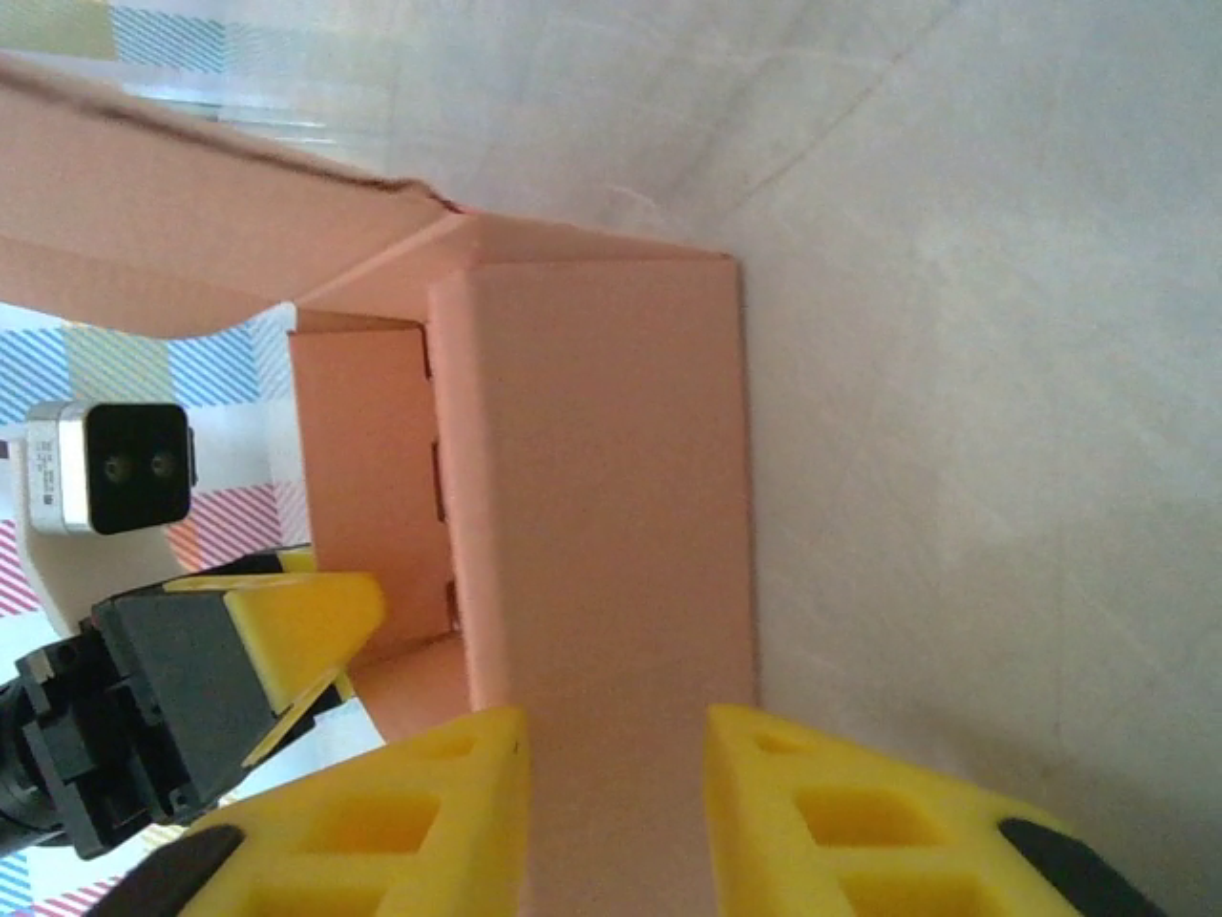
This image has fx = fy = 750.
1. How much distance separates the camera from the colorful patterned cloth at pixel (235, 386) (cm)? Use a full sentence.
The depth of the colorful patterned cloth at pixel (235, 386) is 78.5 centimeters.
